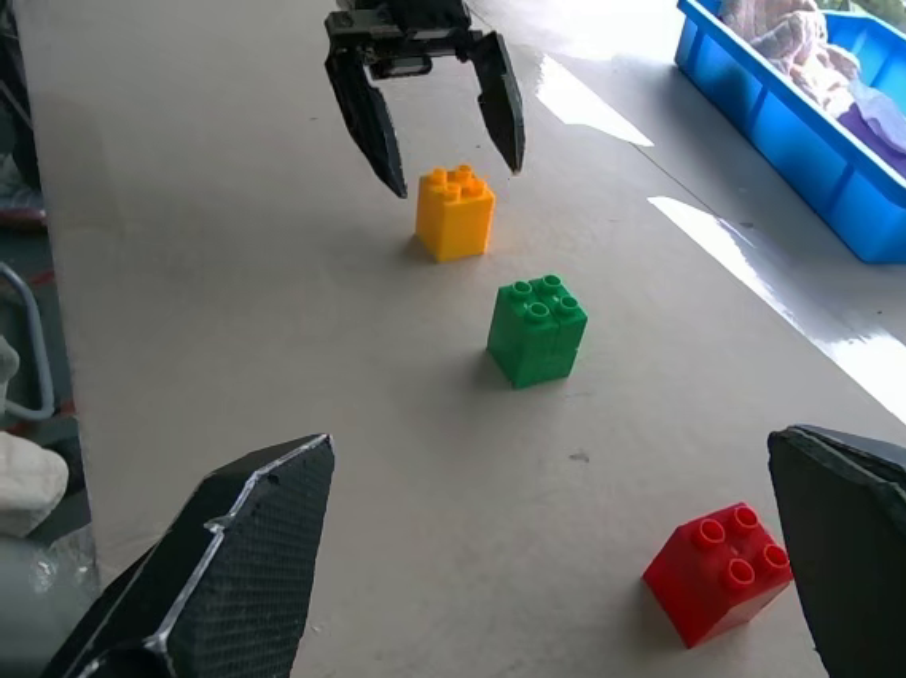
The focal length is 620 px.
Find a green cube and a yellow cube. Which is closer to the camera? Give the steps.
Green cube: at (538, 319), depth ≈ 25.9 cm
Yellow cube: at (454, 198), depth ≈ 31.1 cm
Comparison: 25.9 < 31.1
Answer: green cube
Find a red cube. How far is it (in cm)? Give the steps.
Position in the image: (720, 568)
Opposite edges: (663, 606), (771, 536)
Apparent size = sqrt((771 - 663)^2 + (606 - 536)^2) = 129 px
Physical size ≈ 4.5 cm
Depth = focal length * physical size / apparent size = 620 * 4.5 / 129 = 21.6 cm
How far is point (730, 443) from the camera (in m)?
0.276
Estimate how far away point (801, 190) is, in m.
0.432
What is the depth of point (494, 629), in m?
0.207
